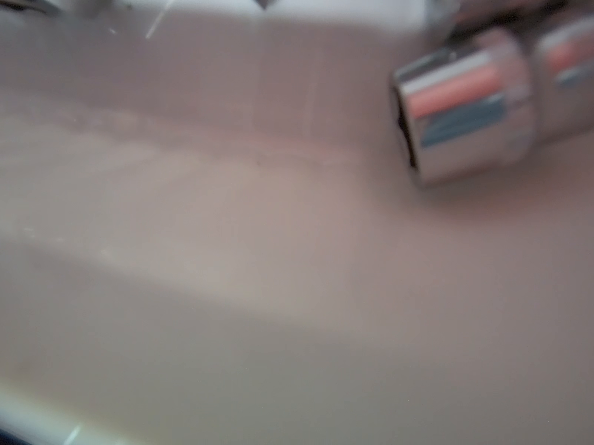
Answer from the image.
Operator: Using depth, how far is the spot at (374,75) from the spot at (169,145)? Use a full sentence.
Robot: distance from the spot at (374,75) to the spot at (169,145) is roughly 0.064 m
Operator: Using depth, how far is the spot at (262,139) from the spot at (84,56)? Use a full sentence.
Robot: distance from the spot at (262,139) to the spot at (84,56) is roughly 0.064 m
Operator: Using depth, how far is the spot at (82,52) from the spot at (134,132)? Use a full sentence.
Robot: distance from the spot at (82,52) to the spot at (134,132) is roughly 0.027 m
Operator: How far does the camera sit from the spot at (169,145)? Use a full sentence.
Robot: The distance between the camera and the spot at (169,145) comes out to 0.080 m.
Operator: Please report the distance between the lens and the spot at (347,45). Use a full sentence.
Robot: The picture puts the spot at (347,45) at a depth of 0.060 m.
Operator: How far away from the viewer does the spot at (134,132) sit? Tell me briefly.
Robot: The depth of the spot at (134,132) is 0.083 m.
